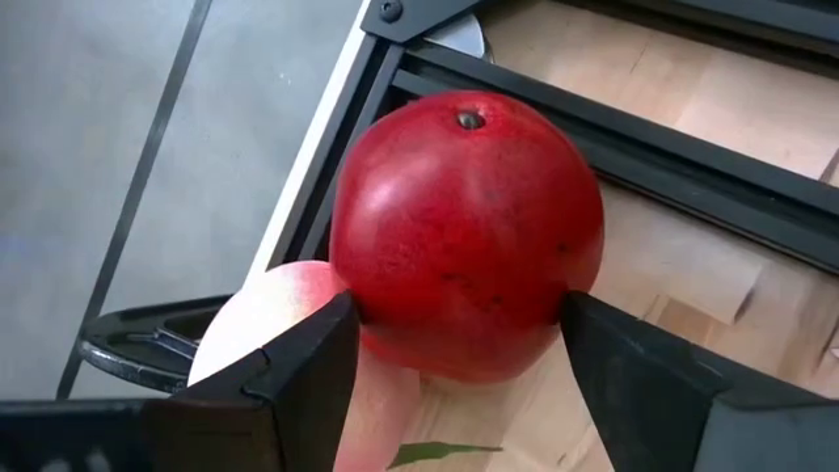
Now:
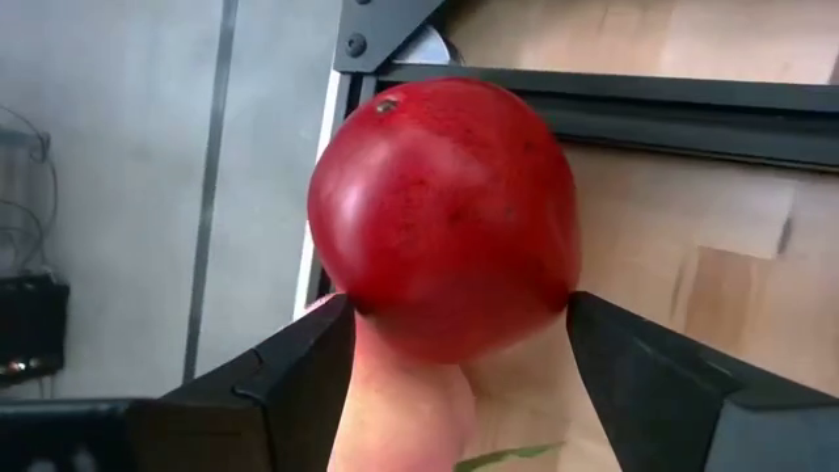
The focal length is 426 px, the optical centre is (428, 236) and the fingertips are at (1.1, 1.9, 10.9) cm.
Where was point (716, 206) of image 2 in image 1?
[693, 263]
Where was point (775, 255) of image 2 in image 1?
[732, 321]
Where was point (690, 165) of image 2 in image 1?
[680, 220]
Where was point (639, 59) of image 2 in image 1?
[662, 106]
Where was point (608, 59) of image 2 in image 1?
[634, 98]
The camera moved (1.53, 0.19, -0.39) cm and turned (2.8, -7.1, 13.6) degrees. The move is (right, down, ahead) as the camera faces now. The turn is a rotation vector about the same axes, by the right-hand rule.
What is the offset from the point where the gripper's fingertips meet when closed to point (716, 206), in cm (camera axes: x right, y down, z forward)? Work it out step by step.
In image 1: (693, 263)
Lens distortion: small
Corrected for the turn = (693, 263) rotated by (-2.8, 7.1, -13.6) degrees = (774, 212)
Disparity in x = 774 - 716 = 58 px
Pixels from centre = 774 - 428 = 346 px
Depth = (focal length · move right - pixels from centre · move ahead) / disparity = (426 · 1.53 - 346 · (-0.39)) / 58 = (651.78 - (-134.94)) / 58 = 786.72 / 58 = 13.6 cm
Right of the camera = (x - centre x) · depth / focal length = (716 - 428) · 13.6 / 426 = 9.2 cm
Down from the camera = (y - centre y) · depth / focal length = (206 - 236) · 13.6 / 426 = -1.0 cm
Offset = (right, down, depth) - fingertips = (9.2, -1.0, 13.6) - (1.1, 1.9, 10.9) = (8.1, -2.9, 2.7) cm
Between the fingers? no
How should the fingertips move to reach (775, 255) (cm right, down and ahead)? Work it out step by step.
In image 1: (732, 321)
Lens distortion: small
Corrected for the turn = (732, 321) rotated by (-2.8, 7.1, -13.6) degrees = (838, 264)
Disparity in x = 838 - 775 = 63 px
Pixels from centre = 838 - 428 = 410 px
Depth = (focal length · move right - pixels from centre · move ahead) / disparity = (426 · 1.53 - 410 · (-0.39)) / 63 = (651.78 - (-159.9)) / 63 = 811.68 / 63 = 12.9 cm
Right of the camera ≈ 10.7 cm
Down from the camera ≈ 0.6 cm
Offset = (right, down, depth) - fingertips = (10.7, 0.6, 12.9) - (1.1, 1.9, 10.9) = (9.6, -1.3, 2.0) cm
Between the fingers? no
